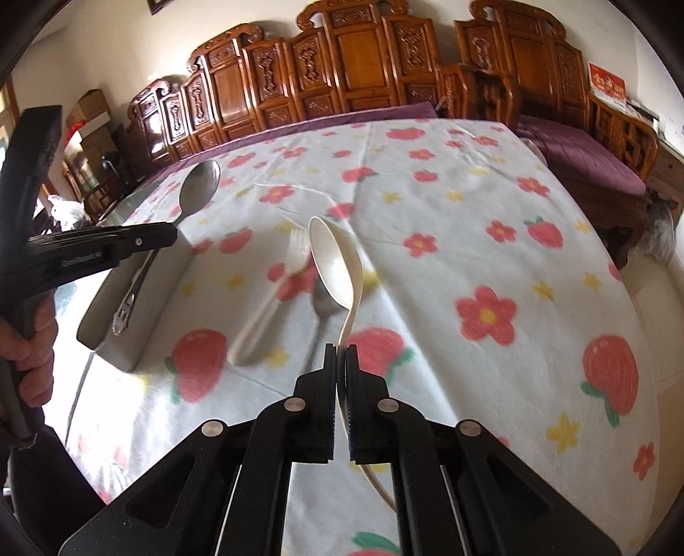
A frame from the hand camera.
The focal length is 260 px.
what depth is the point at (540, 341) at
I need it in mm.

161 mm

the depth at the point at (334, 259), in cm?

16.2 cm

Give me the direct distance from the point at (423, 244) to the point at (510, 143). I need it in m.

0.362 m

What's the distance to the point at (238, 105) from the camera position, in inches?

42.5 in

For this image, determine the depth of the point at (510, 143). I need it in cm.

37.2 cm

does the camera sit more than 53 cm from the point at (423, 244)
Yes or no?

No

